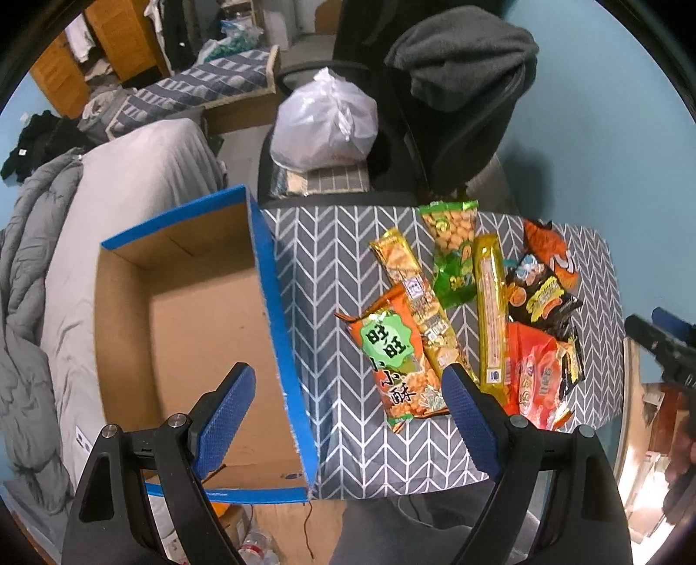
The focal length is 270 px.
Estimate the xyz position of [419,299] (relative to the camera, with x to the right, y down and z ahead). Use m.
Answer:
(0.082, 0.006, 0.295)

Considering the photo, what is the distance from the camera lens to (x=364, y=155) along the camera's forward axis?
56.8cm

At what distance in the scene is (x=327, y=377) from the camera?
0.989 feet

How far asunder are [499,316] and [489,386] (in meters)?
0.08

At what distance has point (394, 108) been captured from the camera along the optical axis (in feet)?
2.21

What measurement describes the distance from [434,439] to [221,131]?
5.522 feet

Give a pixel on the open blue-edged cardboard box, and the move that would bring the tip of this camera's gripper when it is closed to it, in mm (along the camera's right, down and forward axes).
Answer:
[182, 330], offset (-220, 14, 178)

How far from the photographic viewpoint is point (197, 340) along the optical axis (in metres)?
0.31

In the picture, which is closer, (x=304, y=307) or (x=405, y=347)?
(x=405, y=347)

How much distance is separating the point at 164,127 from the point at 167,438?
1210 millimetres

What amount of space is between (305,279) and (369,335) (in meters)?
0.11

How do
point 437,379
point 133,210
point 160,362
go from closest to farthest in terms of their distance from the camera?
1. point 437,379
2. point 160,362
3. point 133,210

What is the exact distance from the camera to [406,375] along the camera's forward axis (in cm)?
26.0

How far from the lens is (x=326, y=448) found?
27.9cm

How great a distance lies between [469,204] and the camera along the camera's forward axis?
287 millimetres

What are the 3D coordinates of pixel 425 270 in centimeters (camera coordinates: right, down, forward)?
(10.1, -3.0, 33.5)

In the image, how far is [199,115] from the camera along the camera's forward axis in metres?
0.98

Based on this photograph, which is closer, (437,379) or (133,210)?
(437,379)
